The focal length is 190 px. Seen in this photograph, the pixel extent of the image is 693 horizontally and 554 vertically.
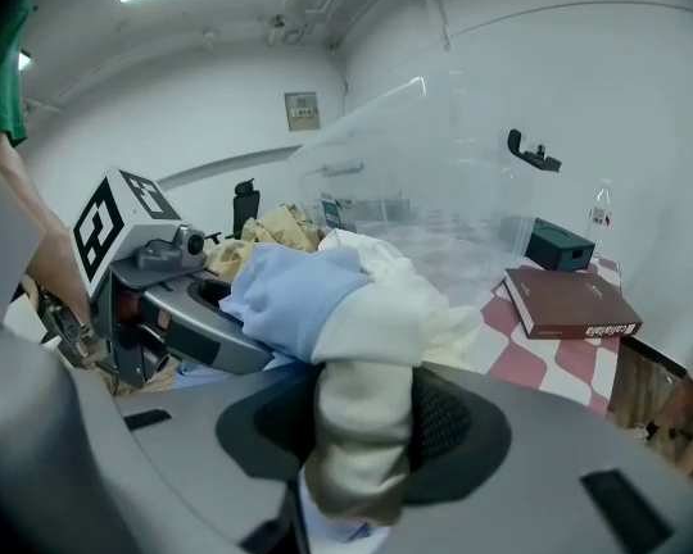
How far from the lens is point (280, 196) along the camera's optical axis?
2.605 m

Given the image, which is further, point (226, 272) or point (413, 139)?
point (226, 272)

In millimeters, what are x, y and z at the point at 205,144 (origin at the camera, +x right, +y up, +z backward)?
(-1794, 1604, -1841)

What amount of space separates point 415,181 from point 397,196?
38 mm

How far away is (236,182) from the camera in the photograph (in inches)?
89.92

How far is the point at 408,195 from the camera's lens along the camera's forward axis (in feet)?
0.687

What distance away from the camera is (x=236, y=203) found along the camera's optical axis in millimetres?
2088

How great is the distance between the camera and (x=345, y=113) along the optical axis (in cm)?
228.2

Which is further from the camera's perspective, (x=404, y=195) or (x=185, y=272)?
(x=404, y=195)

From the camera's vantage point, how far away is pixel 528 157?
0.450 ft

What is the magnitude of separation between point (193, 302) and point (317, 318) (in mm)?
89

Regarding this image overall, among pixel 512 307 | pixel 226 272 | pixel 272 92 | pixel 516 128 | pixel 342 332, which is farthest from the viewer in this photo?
pixel 272 92

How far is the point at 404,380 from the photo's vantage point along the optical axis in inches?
3.03

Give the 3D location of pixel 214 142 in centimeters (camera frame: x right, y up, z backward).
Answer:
(-169.1, 163.3, -188.4)

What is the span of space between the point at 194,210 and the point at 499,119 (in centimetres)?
310.0

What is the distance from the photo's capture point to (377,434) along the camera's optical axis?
7.1 cm

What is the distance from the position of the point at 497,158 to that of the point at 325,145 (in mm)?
246

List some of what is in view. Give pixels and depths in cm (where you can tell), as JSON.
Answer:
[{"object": "cream garment", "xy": [365, 407], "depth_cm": 7.3}, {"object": "dark green box", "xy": [557, 244]}, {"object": "bottle", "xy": [601, 209]}]
